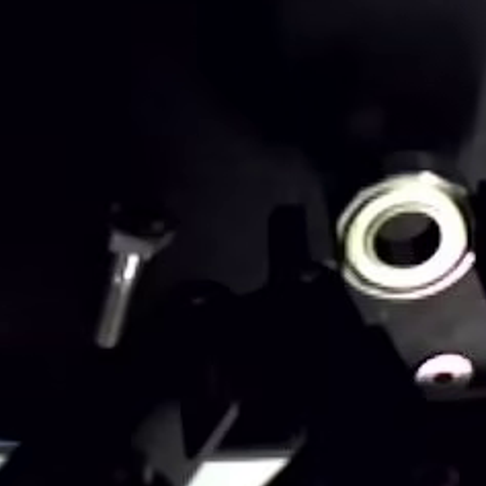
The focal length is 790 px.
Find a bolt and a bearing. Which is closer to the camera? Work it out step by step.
Bolt: pixel (124, 279), depth: about 19.8 cm
Bearing: pixel (359, 243), depth: about 17.6 cm
Compare the depths: 17.6 < 19.8
Answer: bearing
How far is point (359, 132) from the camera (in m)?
0.18
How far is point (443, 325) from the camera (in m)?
0.21
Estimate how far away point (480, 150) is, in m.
0.19
